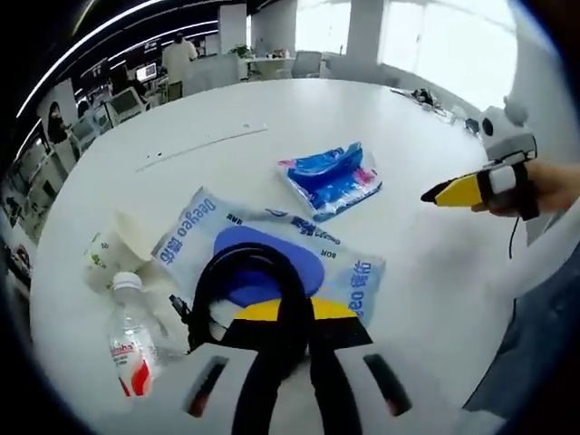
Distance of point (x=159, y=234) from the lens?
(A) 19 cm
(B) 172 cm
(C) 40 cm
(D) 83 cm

A

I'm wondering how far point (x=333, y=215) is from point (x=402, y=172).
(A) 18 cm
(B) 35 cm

A

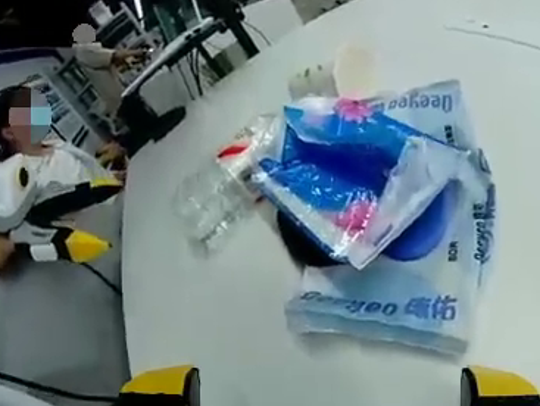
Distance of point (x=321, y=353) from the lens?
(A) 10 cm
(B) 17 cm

B

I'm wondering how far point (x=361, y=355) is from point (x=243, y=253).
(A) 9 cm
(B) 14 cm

B

